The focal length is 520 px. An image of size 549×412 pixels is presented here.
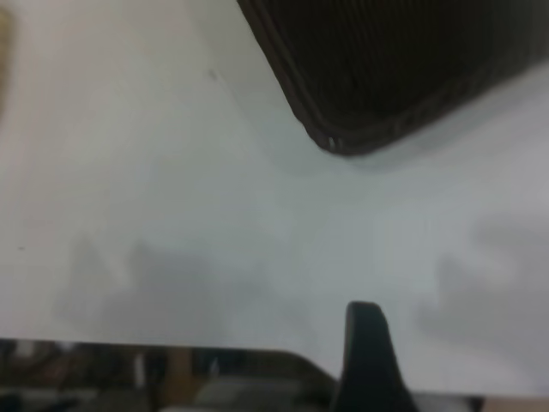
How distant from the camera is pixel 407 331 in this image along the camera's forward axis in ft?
1.292

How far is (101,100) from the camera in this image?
498mm

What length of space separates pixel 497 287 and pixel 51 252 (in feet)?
1.296

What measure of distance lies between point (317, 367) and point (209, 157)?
199mm

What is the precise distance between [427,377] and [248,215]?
0.616ft

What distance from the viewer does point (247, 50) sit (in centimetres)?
45.5

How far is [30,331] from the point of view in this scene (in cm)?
50.8

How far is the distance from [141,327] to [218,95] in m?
0.218

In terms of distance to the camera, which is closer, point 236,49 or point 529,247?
point 529,247

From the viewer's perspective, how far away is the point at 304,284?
0.423 m

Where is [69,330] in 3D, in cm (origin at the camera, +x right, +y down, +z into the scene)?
(-18.8, 11.2, 49.4)

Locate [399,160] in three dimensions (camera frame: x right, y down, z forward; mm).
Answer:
(101, -39, 406)

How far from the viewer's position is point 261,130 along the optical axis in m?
0.445

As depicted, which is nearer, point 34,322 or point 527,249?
point 527,249

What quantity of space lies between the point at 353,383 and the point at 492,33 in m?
0.366

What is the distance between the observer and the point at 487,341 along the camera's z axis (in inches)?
14.80

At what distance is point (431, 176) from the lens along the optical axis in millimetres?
398

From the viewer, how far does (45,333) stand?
1.649 feet

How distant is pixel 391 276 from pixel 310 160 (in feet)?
0.372

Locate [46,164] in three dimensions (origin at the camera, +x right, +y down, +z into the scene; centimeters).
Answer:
(-21.8, -4.5, 51.4)

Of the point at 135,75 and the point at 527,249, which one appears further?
the point at 135,75
